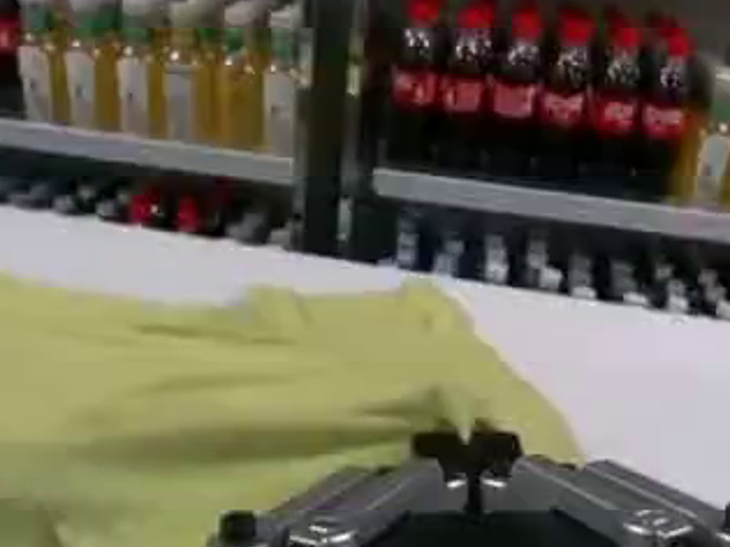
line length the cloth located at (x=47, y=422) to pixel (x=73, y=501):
6.5cm
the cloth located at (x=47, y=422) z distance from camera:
39.5cm
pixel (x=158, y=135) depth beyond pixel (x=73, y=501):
83.4cm
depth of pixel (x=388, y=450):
39.9cm
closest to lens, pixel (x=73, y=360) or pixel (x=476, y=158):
Pixel (x=73, y=360)
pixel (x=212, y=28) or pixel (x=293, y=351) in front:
Pixel (x=293, y=351)
